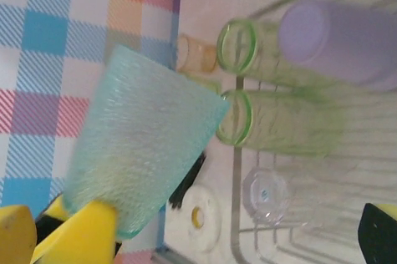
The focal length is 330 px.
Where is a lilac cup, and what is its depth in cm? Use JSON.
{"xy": [354, 43], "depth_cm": 28.3}
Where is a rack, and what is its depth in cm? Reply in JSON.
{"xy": [396, 148], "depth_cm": 36.0}
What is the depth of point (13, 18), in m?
0.67
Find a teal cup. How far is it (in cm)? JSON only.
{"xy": [141, 134], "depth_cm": 17.9}
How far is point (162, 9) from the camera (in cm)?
87.0
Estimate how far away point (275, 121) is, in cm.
34.3
